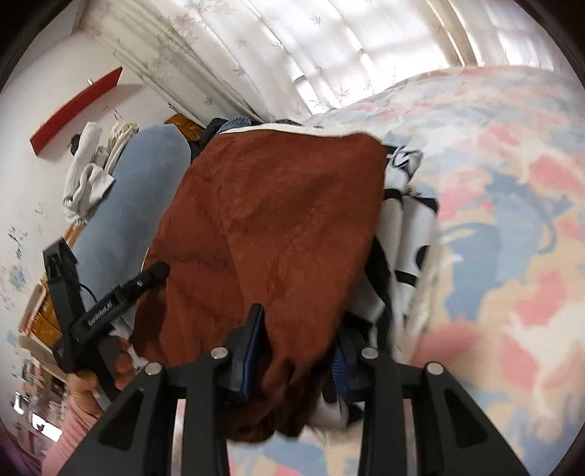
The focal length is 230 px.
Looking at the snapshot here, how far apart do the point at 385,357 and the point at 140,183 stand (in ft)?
2.080

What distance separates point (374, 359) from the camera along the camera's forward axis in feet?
0.226

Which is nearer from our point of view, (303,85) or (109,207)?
(109,207)

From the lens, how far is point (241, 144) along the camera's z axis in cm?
17.6

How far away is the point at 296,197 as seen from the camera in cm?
11.9

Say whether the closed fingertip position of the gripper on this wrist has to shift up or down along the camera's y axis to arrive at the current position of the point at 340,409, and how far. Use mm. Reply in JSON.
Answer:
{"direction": "down", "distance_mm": 44}

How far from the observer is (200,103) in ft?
3.235

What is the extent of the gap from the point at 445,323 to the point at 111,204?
0.708m

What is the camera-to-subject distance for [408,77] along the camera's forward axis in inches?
23.28

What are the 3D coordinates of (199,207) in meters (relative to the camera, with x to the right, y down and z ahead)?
(-0.085, -0.040, 0.187)

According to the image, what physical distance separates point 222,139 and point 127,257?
0.456 metres

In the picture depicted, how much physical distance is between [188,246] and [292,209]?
0.361ft

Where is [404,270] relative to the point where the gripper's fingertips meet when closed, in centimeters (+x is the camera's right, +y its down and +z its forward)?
(7.5, -2.4, 0.9)

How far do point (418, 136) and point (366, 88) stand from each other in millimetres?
618

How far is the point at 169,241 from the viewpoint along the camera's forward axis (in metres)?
0.201

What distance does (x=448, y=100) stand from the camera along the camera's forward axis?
14.58 inches

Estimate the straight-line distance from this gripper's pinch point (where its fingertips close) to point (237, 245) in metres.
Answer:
0.054

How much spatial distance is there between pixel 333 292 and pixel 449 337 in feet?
0.593

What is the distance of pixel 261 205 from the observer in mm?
130

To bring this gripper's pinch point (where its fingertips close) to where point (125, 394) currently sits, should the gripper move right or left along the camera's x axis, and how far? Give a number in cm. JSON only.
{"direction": "left", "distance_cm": 5.6}

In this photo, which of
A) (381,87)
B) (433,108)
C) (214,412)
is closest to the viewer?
(214,412)

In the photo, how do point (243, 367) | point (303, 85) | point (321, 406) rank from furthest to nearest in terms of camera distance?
point (303, 85)
point (321, 406)
point (243, 367)

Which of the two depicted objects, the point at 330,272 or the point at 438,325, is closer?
the point at 330,272

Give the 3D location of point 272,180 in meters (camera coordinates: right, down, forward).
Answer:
(-0.013, -0.044, 0.133)

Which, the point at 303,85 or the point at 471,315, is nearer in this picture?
the point at 471,315

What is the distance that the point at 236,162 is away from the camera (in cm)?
16.7

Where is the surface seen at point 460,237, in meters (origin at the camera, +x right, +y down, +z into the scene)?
(0.206, -0.018, 0.219)
